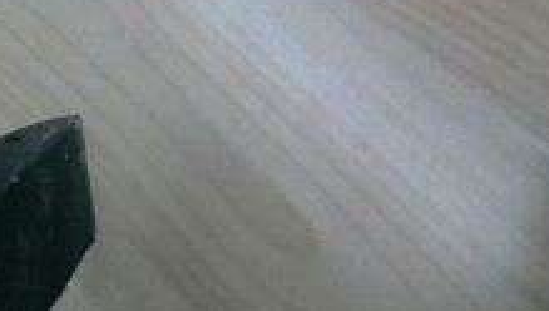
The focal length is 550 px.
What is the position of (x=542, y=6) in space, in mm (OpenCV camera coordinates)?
(59, -33, 113)

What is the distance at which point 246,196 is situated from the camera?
4.33 inches

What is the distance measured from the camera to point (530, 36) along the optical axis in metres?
0.112

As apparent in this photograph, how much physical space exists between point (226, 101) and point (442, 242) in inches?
2.04

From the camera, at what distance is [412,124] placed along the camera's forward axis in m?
0.110

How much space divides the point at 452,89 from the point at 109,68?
74mm

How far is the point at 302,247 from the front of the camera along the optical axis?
0.349 ft

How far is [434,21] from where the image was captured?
0.115 metres

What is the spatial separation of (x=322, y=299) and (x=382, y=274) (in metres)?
0.012

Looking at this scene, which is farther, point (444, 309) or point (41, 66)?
point (41, 66)

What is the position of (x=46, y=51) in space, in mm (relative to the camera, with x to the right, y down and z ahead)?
(-51, -23, 124)

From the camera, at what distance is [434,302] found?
0.101 meters

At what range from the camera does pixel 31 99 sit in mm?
121

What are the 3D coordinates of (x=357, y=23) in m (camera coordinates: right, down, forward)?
(0.018, -0.029, 0.117)

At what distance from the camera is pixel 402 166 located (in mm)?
108

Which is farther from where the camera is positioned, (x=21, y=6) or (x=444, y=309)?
(x=21, y=6)

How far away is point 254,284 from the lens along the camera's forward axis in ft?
0.346

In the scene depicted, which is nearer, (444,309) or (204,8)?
(444,309)

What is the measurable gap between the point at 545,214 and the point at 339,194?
0.130ft

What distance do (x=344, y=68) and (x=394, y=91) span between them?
0.038 feet

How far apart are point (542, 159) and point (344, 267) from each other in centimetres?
4.5
